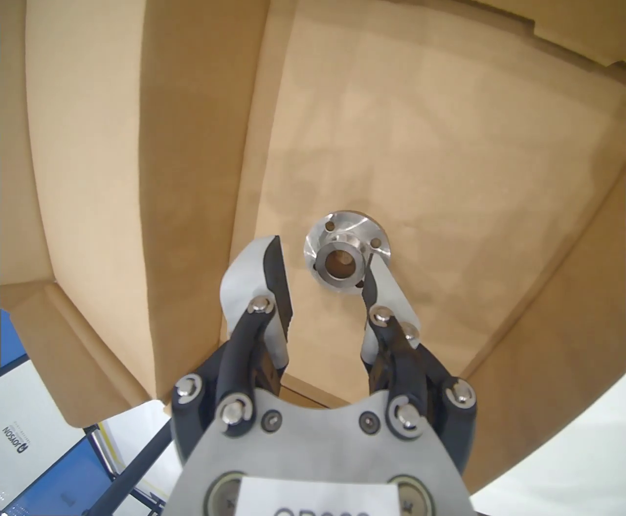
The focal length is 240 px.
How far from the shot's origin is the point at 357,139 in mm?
124

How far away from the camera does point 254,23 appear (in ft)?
0.359

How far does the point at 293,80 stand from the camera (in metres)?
0.122

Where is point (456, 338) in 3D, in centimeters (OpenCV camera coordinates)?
(9.3, 5.0, 14.7)

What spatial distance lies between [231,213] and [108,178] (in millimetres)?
66

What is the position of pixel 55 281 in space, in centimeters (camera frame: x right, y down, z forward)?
(-24.4, 2.0, 20.8)

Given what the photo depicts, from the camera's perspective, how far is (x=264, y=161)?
142mm

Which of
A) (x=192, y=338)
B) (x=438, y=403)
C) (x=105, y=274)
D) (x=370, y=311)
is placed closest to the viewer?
(x=438, y=403)

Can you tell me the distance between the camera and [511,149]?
0.106 m

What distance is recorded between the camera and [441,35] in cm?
9.9

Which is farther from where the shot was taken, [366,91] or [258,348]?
[366,91]

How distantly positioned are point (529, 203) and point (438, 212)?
0.043 meters

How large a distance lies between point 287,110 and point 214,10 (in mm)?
52

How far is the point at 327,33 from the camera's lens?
111mm

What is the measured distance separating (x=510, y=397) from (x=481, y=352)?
0.031 m

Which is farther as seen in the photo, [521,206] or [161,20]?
[521,206]

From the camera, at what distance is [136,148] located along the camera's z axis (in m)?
0.092

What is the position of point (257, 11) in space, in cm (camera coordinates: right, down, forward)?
(-2.6, -12.3, 10.7)

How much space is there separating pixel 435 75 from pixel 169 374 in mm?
238

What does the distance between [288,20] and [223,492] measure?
0.186 meters

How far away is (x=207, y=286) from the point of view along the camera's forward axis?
0.164 metres

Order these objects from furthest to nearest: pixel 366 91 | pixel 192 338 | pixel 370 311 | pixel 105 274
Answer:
pixel 192 338
pixel 105 274
pixel 366 91
pixel 370 311
